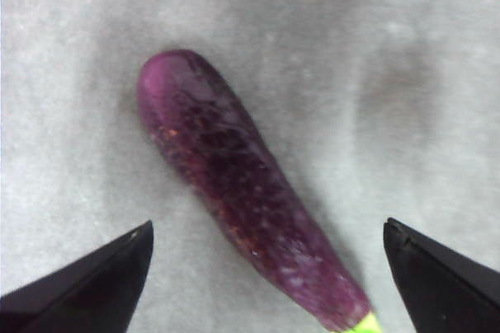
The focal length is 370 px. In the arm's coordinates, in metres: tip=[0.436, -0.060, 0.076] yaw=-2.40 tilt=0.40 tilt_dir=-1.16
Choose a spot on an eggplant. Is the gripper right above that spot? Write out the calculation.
Eggplant: at (204, 133)
Where the gripper would land: (261, 220)
Error right in the image ≈ -0.024 m
Error up in the image ≈ 0.038 m
Image right, in the arm's axes = (cos(yaw), sin(yaw)) = (cos(-2.40), sin(-2.40)) = (-0.737, -0.675)
Image up, in the arm's axes = (-sin(yaw), cos(yaw)) = (0.675, -0.737)
Move = error right · image right + error up · image up = -0.024 · (-0.737, -0.675) + 0.038 · (0.675, -0.737) = (0.043, -0.012) m
Target = tip + move = (0.436, -0.060) + (0.043, -0.012) = (0.479, -0.072) m
Distance to move = √(0.043² + (-0.012)²) = 0.045 m
Lined up (within 0.02 m)? 0.045 ≥ 0.02, so no
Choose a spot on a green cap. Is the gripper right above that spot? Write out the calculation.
Green cap: at (365, 332)
Where the gripper would land: (261, 220)
Error right in the image ≈ 0.054 m
Error up in the image ≈ -0.059 m
Image right, in the arm's axes = (cos(yaw), sin(yaw)) = (cos(-2.40), sin(-2.40)) = (-0.737, -0.675)
Image up, in the arm's axes = (-sin(yaw), cos(yaw)) = (0.675, -0.737)
Move = error right · image right + error up · image up = 0.054 · (-0.737, -0.675) + (-0.059) · (0.675, -0.737) = (-0.080, 0.007) m
Target = tip + move = (0.436, -0.060) + (-0.080, 0.007) = (0.356, -0.053) m
Distance to move = √((-0.080)² + 0.007²) = 0.080 m
Lined up (within 0.02 m)? 0.080 ≥ 0.02, so no
